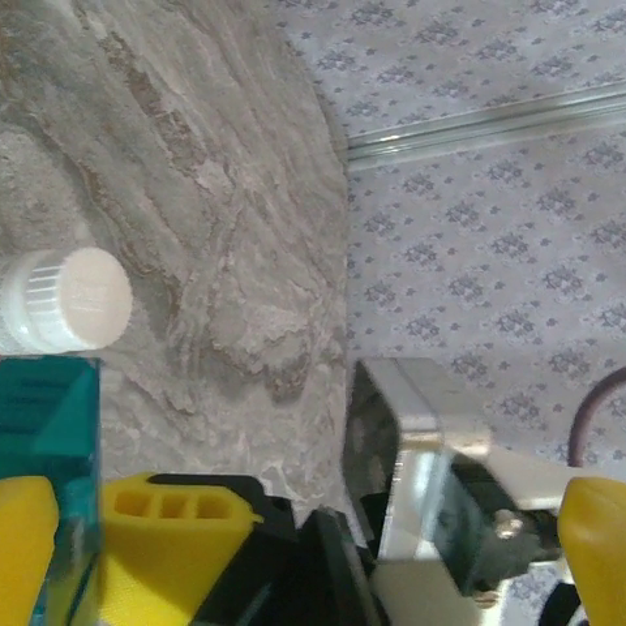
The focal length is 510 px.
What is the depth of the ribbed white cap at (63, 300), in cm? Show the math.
Physical span ≈ 4.1 cm
Edges: (25, 304), (130, 295)
Apparent span = √((130 - 25)² + (304 - 295)²) = 105 px
Distance = focal length · physical span / apparent span = 510 · 4.1 / 105 = 19.9 cm
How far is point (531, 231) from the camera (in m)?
0.73
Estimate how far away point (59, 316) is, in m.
0.19
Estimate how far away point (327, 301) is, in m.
0.68
